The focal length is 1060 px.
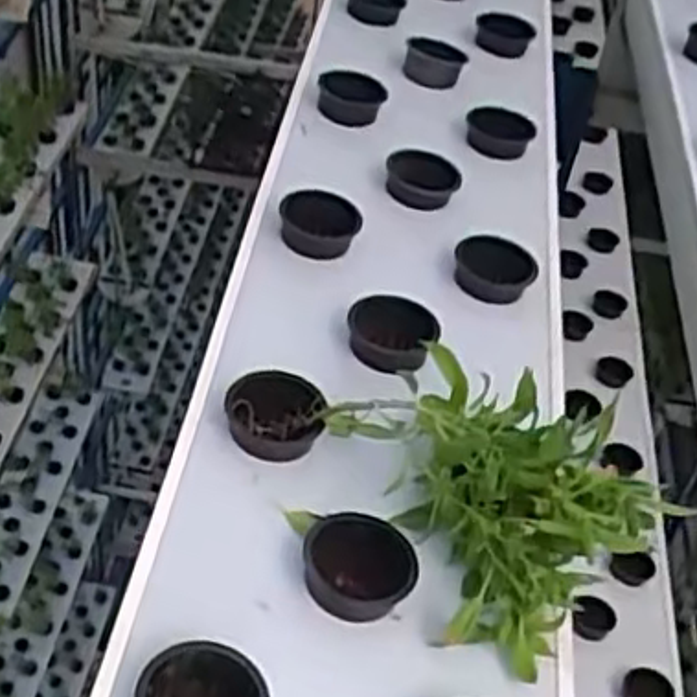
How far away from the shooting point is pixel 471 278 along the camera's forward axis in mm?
976

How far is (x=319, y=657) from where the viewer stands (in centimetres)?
67.8

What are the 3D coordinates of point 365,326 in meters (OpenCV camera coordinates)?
(0.013, -0.018, 0.884)

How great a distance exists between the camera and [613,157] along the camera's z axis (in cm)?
248.8

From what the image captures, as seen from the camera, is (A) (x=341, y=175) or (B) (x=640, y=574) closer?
(A) (x=341, y=175)

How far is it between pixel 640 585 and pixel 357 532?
114.4 centimetres

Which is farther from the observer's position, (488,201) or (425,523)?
(488,201)

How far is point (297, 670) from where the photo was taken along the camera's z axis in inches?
26.37

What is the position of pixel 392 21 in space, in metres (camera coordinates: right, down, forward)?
(0.053, -0.398, 1.318)

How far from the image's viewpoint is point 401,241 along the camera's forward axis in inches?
41.31

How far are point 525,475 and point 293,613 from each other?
17.9cm

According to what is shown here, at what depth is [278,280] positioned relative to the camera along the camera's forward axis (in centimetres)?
102.7

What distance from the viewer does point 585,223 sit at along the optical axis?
97.31 inches

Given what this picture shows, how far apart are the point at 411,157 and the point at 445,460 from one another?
444mm

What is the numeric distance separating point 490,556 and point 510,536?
2.1 centimetres

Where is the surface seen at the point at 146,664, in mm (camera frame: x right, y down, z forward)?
(-120, 189, 621)

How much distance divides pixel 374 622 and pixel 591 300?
1.73 m

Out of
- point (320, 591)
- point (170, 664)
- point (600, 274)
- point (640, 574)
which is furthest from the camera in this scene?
point (600, 274)

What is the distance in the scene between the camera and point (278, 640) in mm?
682

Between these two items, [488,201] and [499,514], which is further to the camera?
[488,201]

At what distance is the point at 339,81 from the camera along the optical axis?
1162mm

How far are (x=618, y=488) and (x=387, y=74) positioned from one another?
27.54 inches

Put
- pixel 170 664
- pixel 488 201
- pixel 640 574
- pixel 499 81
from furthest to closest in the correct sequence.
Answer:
pixel 640 574 > pixel 499 81 > pixel 488 201 > pixel 170 664
